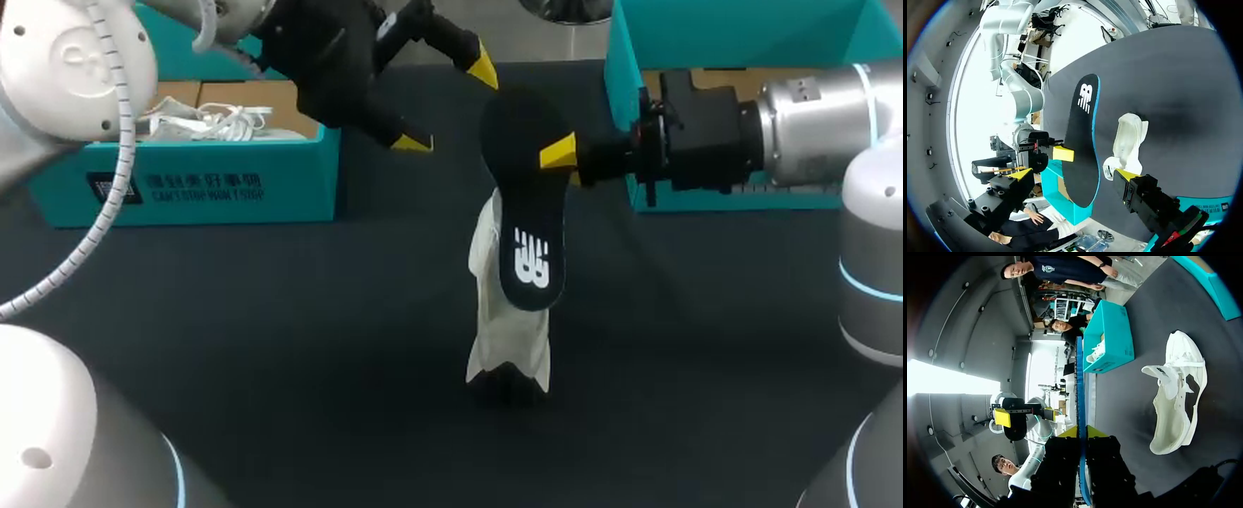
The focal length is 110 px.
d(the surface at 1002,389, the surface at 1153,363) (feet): 15.5
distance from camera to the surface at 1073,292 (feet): 7.6
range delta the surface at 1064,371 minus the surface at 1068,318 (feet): -7.0
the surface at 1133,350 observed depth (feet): 1.4
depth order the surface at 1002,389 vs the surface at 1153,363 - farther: surface at 1002,389
